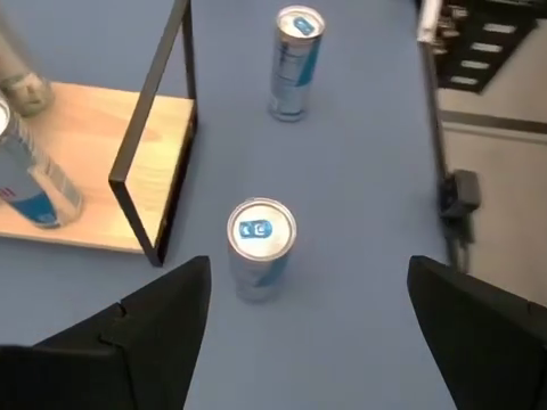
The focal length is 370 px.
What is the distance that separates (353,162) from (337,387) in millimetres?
302

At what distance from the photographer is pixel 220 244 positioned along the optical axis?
1.490ft

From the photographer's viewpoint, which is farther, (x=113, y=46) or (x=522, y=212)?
(x=522, y=212)

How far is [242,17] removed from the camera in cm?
64.3

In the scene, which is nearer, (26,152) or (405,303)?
(26,152)

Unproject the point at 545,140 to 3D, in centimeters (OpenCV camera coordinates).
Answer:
(131.2, -31.1, 176.2)

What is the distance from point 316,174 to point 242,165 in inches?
4.13

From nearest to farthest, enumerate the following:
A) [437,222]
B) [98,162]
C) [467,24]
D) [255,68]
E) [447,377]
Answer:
[447,377] < [98,162] < [437,222] < [255,68] < [467,24]

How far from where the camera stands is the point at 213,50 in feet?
1.979

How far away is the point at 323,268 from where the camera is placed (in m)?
0.460

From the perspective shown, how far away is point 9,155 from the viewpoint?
0.927ft

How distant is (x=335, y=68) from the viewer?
2.002ft

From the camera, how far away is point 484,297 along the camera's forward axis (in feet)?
0.250

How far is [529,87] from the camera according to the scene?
74.93 inches

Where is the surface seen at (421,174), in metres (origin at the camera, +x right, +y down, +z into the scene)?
(0.218, -0.045, 0.545)

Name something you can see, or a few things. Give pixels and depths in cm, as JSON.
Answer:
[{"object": "can", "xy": [259, 244], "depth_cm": 31.5}]

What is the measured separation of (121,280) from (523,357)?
1.372 ft

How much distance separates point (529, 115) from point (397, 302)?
6.017 feet
